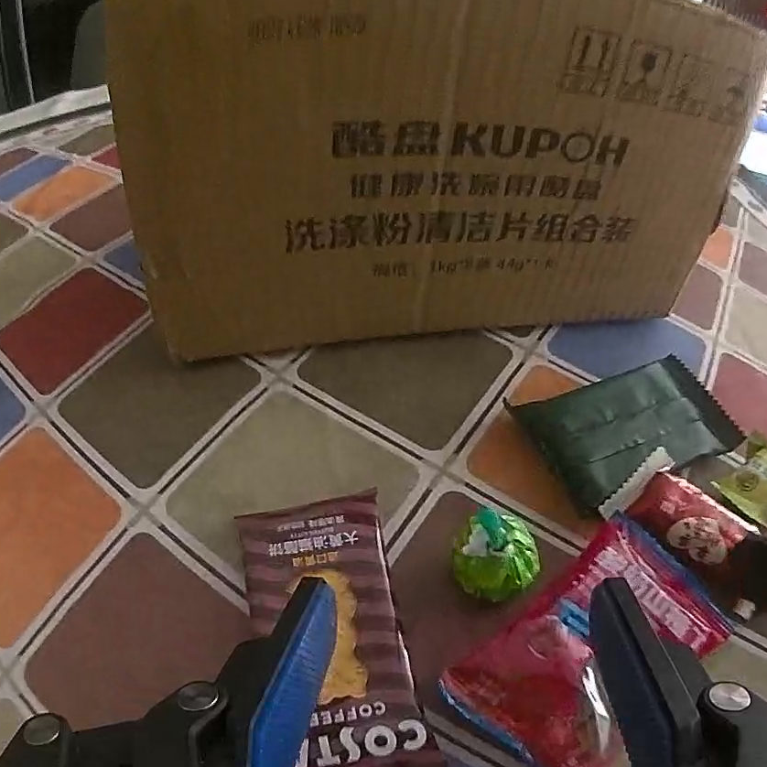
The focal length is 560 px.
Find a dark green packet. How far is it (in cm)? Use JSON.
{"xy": [594, 432], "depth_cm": 19.6}
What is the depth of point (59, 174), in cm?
30.3
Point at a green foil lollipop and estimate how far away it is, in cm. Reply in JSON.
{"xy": [497, 560], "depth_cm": 15.0}
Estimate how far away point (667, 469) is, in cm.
18.8
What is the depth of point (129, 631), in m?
0.14
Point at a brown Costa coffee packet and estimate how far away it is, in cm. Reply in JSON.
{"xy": [370, 750], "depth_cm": 12.6}
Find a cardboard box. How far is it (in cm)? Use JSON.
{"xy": [360, 143], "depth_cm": 15.0}
